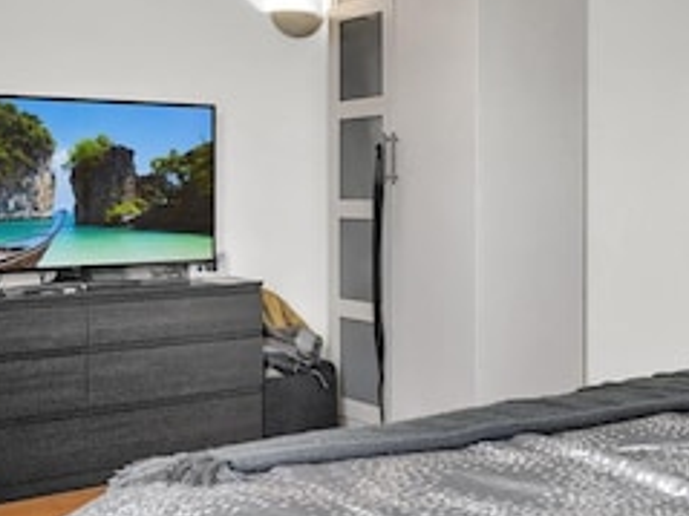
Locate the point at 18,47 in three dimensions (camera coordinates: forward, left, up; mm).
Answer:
(4168, 1303, 853)

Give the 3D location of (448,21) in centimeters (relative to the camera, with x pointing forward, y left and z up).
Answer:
(409, -43, 97)

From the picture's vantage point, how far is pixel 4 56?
13.6ft

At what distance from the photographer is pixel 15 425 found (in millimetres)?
3825

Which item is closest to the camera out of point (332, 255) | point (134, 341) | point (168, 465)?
point (168, 465)

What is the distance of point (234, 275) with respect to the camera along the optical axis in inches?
184

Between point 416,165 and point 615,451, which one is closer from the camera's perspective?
point 615,451

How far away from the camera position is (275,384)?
4408 mm

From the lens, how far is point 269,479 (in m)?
1.52

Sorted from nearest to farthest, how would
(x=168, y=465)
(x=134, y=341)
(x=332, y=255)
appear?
(x=168, y=465) < (x=134, y=341) < (x=332, y=255)

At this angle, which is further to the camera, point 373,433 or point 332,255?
point 332,255

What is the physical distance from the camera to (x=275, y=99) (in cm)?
476

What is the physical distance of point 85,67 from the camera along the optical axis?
14.1ft

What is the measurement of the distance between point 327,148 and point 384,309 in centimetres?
88

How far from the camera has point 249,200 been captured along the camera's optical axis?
471cm

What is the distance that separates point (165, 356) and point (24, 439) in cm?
59

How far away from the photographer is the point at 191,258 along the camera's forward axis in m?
4.53

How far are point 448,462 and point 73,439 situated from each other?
2.64m

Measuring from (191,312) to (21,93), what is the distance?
3.66 ft

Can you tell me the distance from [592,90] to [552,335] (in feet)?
3.51

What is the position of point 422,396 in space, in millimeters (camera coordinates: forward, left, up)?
(4312, -335, -577)

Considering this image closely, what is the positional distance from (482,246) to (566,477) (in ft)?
8.39

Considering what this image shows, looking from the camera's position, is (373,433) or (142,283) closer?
(373,433)
